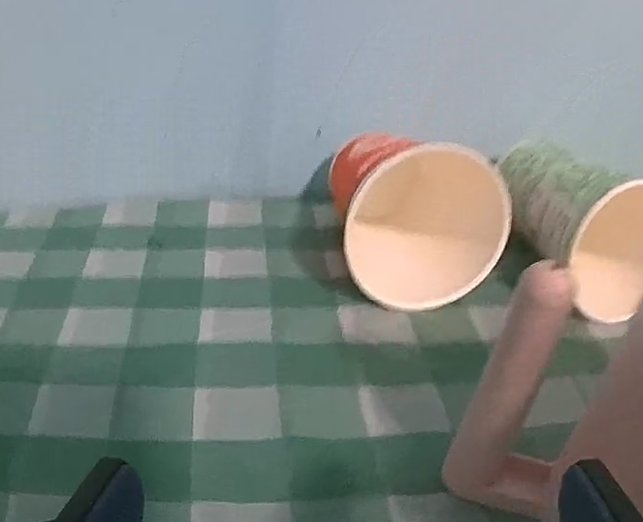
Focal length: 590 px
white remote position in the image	no white remote visible
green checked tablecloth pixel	(66,346)
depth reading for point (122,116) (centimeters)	35.2
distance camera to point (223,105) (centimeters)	36.3
